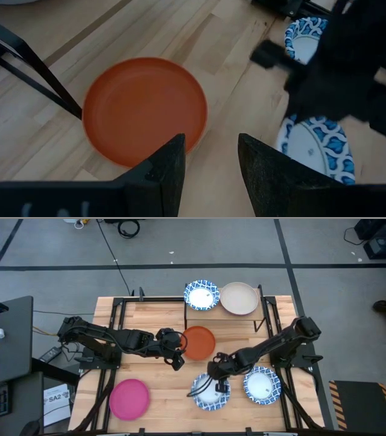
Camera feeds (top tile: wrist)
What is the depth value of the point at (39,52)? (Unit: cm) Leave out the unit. 21.5
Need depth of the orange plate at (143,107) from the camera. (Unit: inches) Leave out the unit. 13.9
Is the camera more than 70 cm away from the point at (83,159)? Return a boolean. False
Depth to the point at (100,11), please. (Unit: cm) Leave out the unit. 24.9
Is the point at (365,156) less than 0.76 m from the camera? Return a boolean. True
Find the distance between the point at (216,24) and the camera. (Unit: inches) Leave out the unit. 18.6
